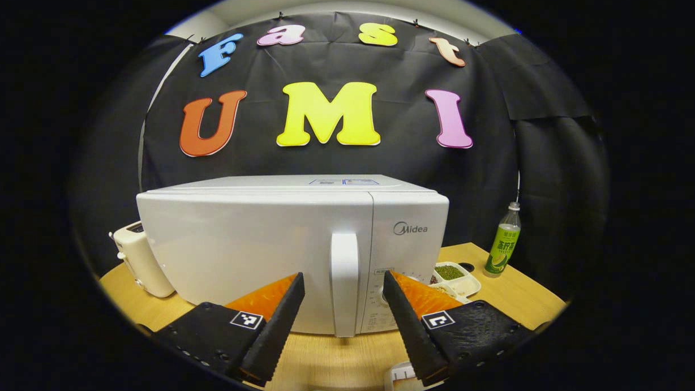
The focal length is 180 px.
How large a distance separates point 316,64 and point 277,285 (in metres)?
0.749

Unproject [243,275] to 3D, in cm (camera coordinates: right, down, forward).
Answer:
(-10.3, 8.9, 14.1)

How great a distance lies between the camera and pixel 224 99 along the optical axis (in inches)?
18.17

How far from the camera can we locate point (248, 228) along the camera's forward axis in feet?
0.437

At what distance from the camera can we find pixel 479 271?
0.319 metres

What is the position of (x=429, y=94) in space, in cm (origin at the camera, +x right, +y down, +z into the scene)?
(31.4, -44.0, 54.0)

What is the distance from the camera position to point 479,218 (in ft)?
1.944

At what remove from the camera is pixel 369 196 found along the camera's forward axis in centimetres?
13.8

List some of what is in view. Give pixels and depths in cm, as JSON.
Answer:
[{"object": "white box-shaped microwave oven", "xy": [293, 246], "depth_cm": 13.8}]

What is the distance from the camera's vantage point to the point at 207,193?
0.458 feet

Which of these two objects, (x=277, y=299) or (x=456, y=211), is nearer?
(x=277, y=299)

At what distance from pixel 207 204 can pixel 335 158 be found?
0.460 meters

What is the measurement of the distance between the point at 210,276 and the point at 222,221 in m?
0.093

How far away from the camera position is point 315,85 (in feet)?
1.692

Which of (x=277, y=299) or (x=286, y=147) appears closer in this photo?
(x=277, y=299)

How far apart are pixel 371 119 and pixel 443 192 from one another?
15.01 inches

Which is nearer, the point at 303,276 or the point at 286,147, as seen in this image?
the point at 303,276

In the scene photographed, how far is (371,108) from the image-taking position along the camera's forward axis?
1.808 feet
